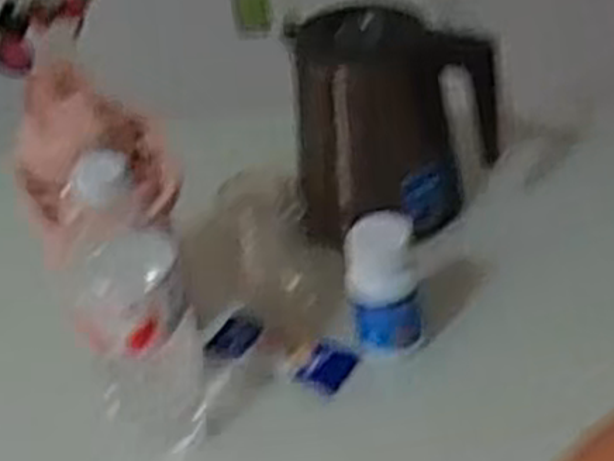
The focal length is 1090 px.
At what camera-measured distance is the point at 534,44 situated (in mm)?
1648

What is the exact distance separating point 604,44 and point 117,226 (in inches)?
46.99

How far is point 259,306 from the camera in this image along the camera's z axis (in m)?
0.87

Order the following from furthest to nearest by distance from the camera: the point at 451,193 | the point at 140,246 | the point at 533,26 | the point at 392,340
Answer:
the point at 533,26 > the point at 451,193 > the point at 392,340 > the point at 140,246

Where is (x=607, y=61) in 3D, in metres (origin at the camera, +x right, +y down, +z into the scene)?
(0.488, -0.275, 1.723)

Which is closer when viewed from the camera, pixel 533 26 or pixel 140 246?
pixel 140 246

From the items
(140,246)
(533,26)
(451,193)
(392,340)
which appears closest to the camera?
(140,246)

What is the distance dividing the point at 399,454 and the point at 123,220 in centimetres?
25.4

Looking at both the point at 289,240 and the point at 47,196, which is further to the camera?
the point at 289,240

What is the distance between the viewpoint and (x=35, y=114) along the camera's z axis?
767 mm

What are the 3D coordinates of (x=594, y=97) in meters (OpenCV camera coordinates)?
(0.475, -0.219, 1.754)

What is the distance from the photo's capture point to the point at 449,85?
868 mm

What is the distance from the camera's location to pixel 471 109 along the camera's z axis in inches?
34.83

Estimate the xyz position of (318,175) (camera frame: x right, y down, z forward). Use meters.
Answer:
(0.011, -0.047, 0.933)

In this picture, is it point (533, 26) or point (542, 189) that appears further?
point (533, 26)

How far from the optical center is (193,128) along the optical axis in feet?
3.01

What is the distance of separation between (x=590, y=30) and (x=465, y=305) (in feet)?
2.81

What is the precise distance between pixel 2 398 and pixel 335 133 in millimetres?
351

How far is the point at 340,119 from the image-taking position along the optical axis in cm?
89.0

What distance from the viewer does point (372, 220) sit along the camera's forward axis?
773 millimetres

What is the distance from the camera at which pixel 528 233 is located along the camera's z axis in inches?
38.74

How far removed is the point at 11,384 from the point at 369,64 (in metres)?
0.40

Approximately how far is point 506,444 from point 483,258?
0.754 feet
